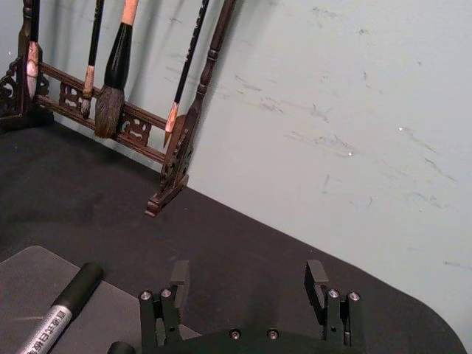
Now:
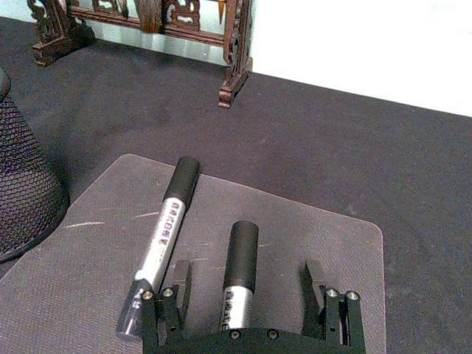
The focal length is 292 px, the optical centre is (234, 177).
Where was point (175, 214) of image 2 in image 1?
[57, 324]
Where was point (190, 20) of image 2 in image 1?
[140, 136]
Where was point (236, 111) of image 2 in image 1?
[158, 222]
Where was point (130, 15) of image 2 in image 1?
[90, 117]
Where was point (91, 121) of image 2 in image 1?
[13, 203]
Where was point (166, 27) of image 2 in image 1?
[118, 136]
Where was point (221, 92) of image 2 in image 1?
[150, 202]
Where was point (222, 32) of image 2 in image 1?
[164, 153]
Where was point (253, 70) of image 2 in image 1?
[187, 185]
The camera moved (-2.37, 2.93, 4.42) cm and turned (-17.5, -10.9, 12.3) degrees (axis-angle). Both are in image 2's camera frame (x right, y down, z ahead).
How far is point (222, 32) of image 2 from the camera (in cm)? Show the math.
Match in image 1: (164, 153)
Lens distortion: small
With the camera's turn undone = (164, 153) rotated by (17.5, 10.9, -12.3) degrees = (205, 71)
Parallax in y = 71 - 32 = 39 px
Pixels from centre = 71 - 177 = -106 px
Depth = (focal length * move down - pixels from centre * move ahead) / parallax = (292 * 2.93 - (-106) * 4.42) / 39 = (855.56 - (-468.52)) / 39 = 1324.08 / 39 = 34.0 cm
